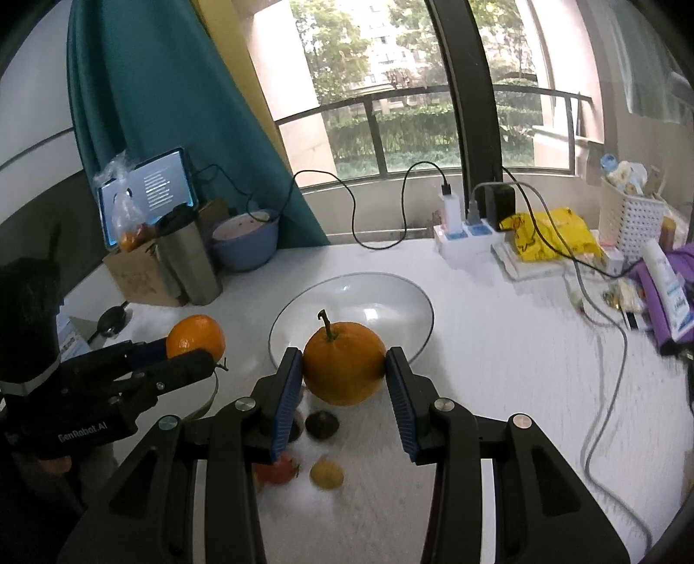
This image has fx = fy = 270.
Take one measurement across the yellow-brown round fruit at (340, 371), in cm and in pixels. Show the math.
Actual span ≈ 4.1 cm
Opposite edges: (328, 403), (359, 323)
Apparent span = √((359 - 328)² + (403 - 323)²) = 86 px
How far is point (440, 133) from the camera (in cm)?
155.9
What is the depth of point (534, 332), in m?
0.225
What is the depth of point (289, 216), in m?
0.479
